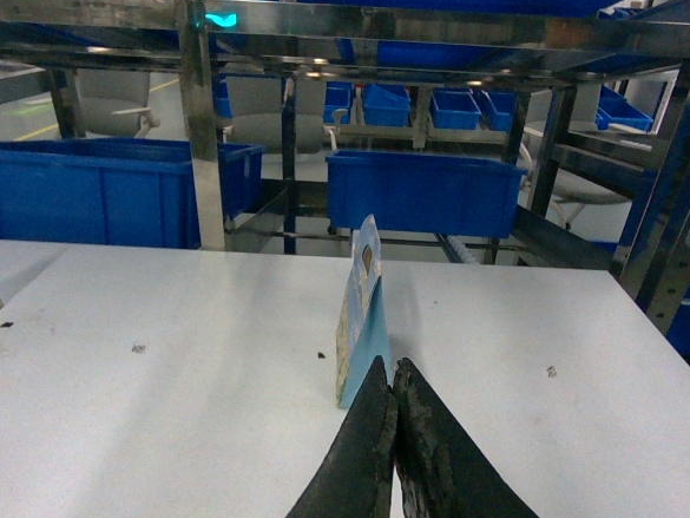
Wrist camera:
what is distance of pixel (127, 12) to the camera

59.1 centimeters.

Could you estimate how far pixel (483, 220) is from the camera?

111.9 centimeters.

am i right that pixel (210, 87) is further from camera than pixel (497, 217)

No.

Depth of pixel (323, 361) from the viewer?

52.6 centimeters.

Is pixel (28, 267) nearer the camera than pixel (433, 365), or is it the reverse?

Pixel (433, 365).

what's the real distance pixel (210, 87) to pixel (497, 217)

73.5 centimeters.

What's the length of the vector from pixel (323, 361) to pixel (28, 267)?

46.2 centimeters.

